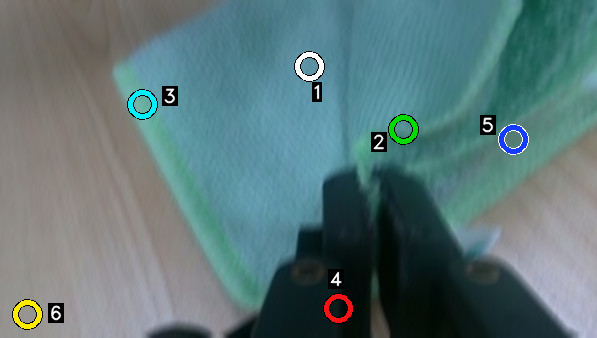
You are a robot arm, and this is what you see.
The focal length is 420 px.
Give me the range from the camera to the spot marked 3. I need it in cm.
Estimated at 13.8 centimeters.

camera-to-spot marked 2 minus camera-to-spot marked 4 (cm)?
It's 3.5 centimeters farther away.

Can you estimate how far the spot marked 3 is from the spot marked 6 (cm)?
It comes to 7.6 centimeters.

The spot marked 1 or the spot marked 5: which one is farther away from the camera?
The spot marked 1 sits farther back.

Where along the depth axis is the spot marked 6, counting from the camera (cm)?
It's roughly 13.7 centimeters from the lens.

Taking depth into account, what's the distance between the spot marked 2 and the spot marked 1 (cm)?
Roughly 4.6 centimeters.

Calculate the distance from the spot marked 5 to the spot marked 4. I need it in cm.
Straight line: 6.1 centimeters.

